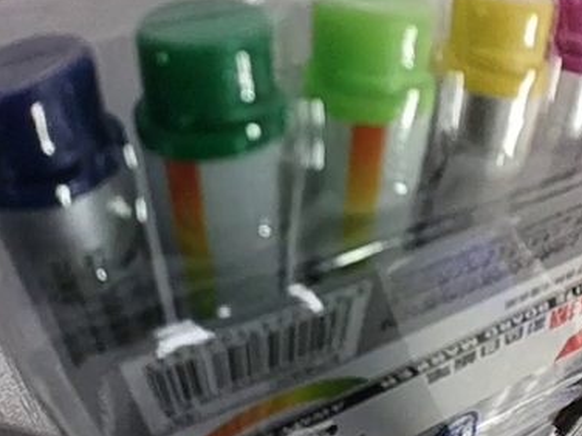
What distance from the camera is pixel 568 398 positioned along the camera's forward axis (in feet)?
0.351

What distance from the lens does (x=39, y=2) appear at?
60mm

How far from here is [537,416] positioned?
0.104 metres

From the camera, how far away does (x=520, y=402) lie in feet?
0.304

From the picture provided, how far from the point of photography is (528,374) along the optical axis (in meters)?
0.086

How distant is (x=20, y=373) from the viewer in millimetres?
74
